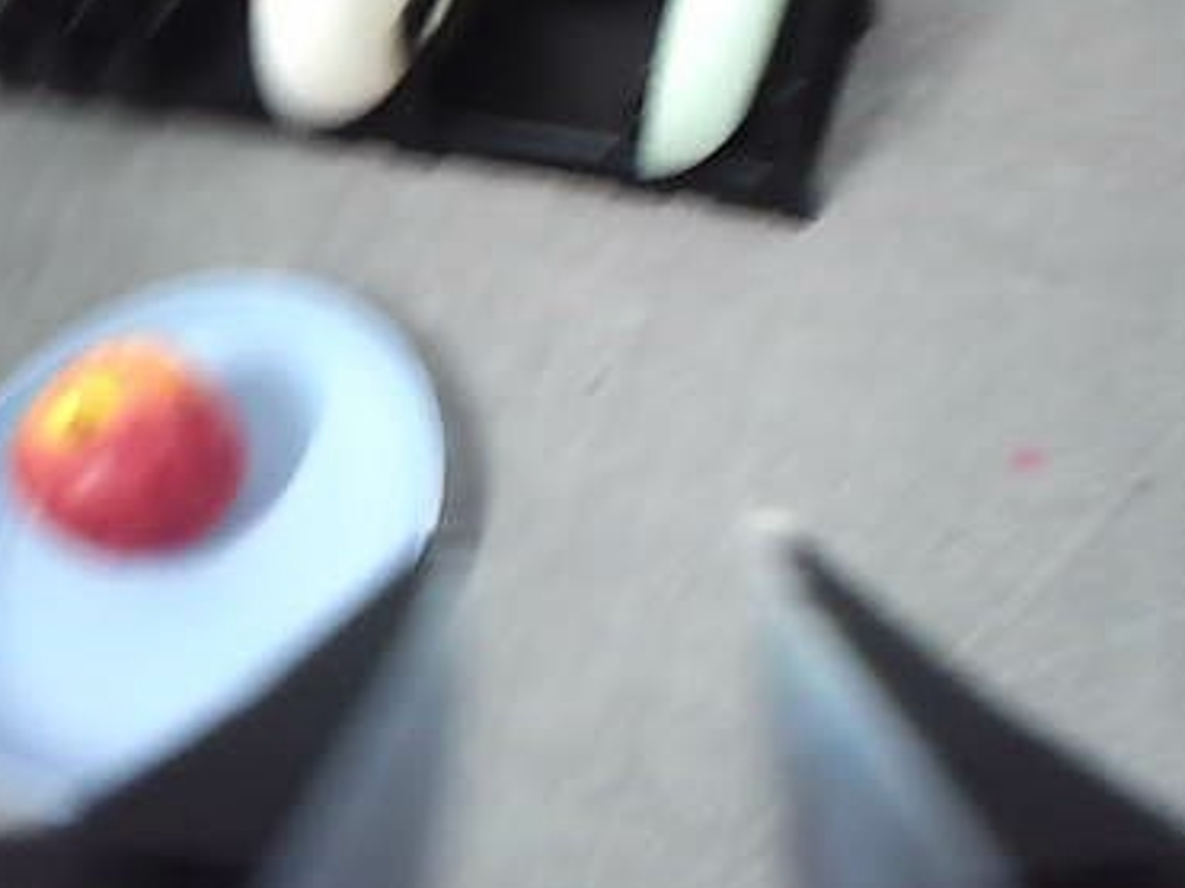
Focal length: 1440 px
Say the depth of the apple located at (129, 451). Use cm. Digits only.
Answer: 48.1
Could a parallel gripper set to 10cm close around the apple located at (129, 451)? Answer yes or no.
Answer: Yes.
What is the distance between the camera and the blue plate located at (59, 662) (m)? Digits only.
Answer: 0.509
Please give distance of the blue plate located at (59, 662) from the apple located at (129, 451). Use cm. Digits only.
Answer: 8.9
